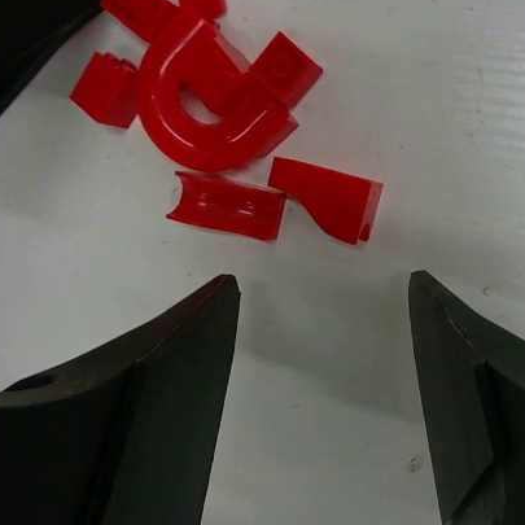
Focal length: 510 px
- lateral correction for the red lego @ 340,200: right by 0.5 cm
- the red lego @ 340,200 offset from fingertips along pointing direction: 2.0 cm
